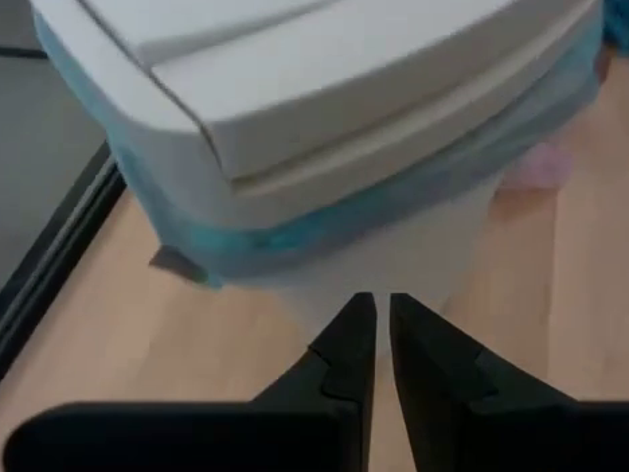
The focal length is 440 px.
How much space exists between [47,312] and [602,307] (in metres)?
0.524

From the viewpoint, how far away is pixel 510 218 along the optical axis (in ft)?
1.354

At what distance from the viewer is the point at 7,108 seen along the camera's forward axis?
81.64 inches

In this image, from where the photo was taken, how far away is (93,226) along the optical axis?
49.3 centimetres

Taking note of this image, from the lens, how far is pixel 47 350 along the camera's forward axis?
0.432 m

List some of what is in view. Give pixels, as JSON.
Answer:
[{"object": "bin", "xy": [317, 73]}, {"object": "light-blue liner", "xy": [356, 213]}]

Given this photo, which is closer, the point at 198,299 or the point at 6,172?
the point at 198,299

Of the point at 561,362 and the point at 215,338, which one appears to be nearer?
the point at 561,362

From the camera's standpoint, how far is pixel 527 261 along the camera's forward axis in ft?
1.269

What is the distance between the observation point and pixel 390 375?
36.0cm

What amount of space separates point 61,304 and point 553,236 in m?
0.490

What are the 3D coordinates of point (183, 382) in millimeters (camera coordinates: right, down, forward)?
(-115, 129, 391)

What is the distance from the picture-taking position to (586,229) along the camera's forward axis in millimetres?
392

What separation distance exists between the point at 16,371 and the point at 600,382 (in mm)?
515

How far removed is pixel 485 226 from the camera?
0.413 m

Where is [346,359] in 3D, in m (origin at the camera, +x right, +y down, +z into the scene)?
(0.005, 0.020, 0.071)

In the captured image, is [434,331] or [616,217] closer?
[434,331]

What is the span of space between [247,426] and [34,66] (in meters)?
2.713
